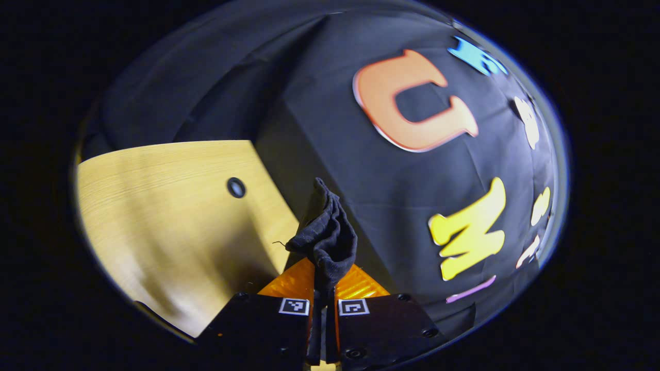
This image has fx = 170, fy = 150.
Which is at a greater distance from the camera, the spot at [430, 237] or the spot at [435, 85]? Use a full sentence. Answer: As for the spot at [430, 237] and the spot at [435, 85], the farther away is the spot at [430, 237].
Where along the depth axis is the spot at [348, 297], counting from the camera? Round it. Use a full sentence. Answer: The depth of the spot at [348, 297] is 0.07 m.
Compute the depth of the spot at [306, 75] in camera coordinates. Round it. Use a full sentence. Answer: The spot at [306, 75] has a depth from the camera of 0.31 m.
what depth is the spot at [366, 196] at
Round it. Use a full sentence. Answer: Along the camera's viewing axis, the spot at [366, 196] is 0.38 m out.
